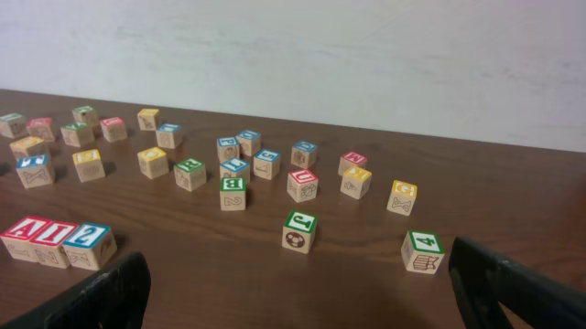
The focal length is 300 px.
Tell me the distance from the viewpoint to the block at (90, 247). Measure in meters. Number only.
Answer:
0.267
What is the projected distance from the fingertips to the cube at (299, 227) along the approach direction? Measure in meters. Number only.
Answer:
0.183
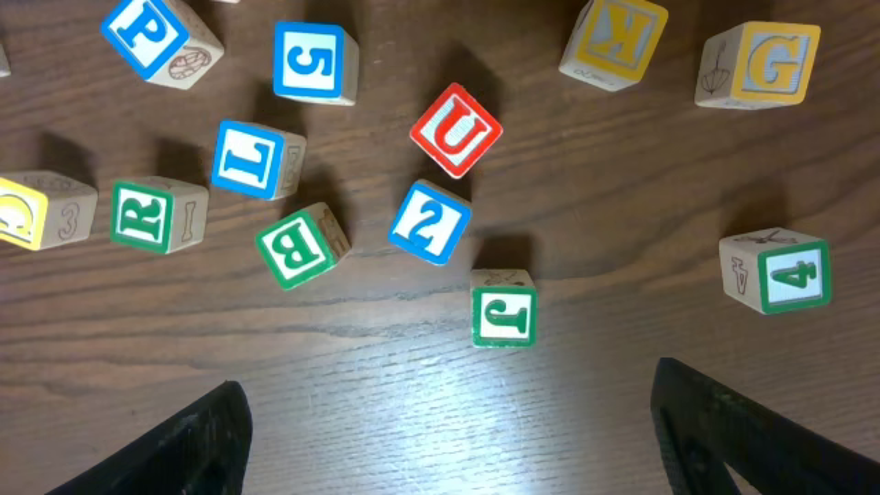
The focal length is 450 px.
Tell me the distance from the viewpoint to the block at (774, 259). Measure in meters. Number only.
Answer:
0.196
What is the projected distance from the fingertips to the cube at (619, 26) along the approach direction? Measure in meters. Number only.
Answer:
0.130
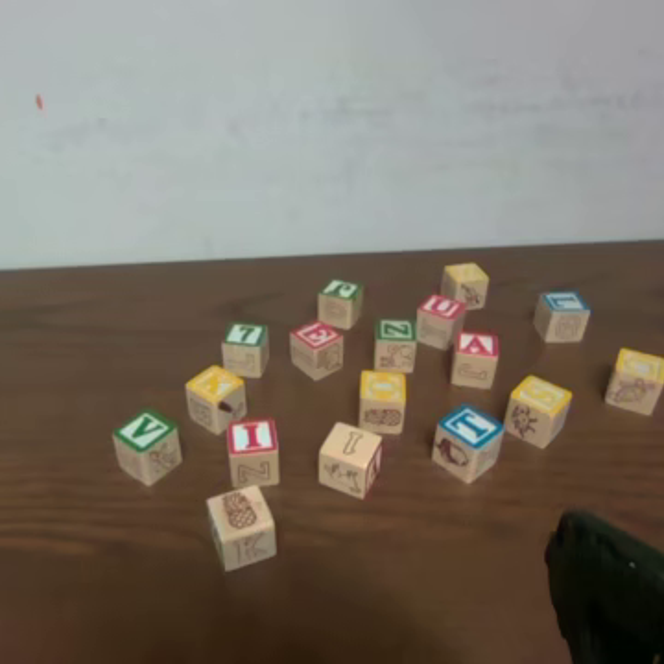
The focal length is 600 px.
Tell me the distance from the viewpoint to the block at (351, 450). Measure in meters. Number only.
Answer:
0.357
What is the projected distance from the fingertips to the cube at (465, 450) along the approach direction? Measure in meters. Number only.
Answer:
0.221
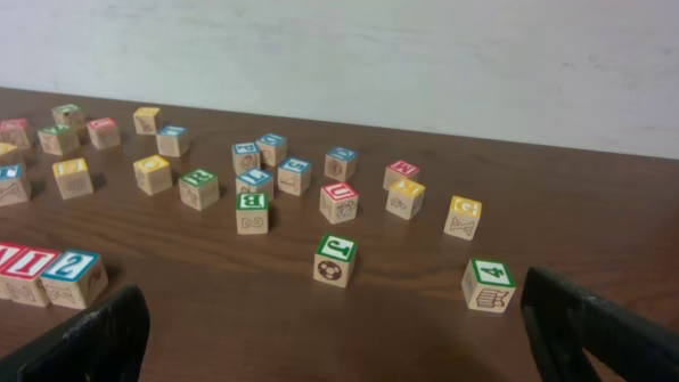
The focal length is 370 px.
Tell me the distance from the viewpoint to the block at (74, 279). Measure in meters. Number only.
Answer:
0.268
What is the projected distance from the fingertips to the cube at (335, 254) along the approach direction? Measure in meters. Number only.
Answer:
0.183
